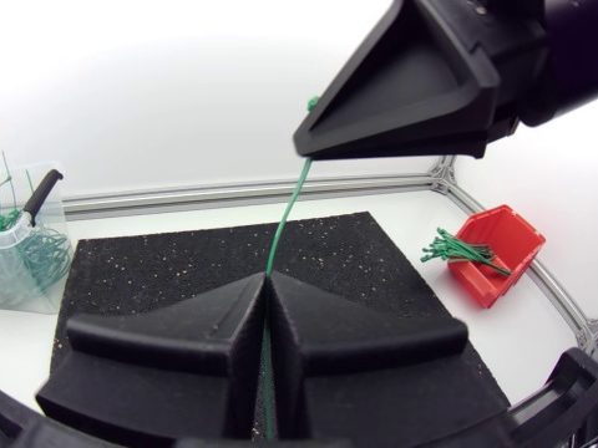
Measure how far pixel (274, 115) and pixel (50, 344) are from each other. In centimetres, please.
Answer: Estimated: 57.8 centimetres.
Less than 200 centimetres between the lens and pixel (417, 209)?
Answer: yes
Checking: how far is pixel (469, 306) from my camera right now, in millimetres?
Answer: Looks like 451 millimetres.
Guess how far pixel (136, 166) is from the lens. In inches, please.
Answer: I'd estimate 19.5 inches.
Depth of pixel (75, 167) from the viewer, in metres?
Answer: I'd estimate 0.437 metres.
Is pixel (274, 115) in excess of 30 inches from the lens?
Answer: no
